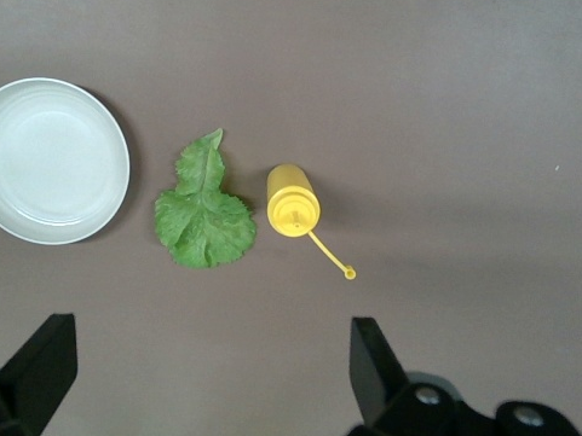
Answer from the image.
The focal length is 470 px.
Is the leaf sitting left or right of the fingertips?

Left

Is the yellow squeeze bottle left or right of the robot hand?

Right

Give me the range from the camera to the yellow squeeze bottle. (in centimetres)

Approximately 41.3 cm

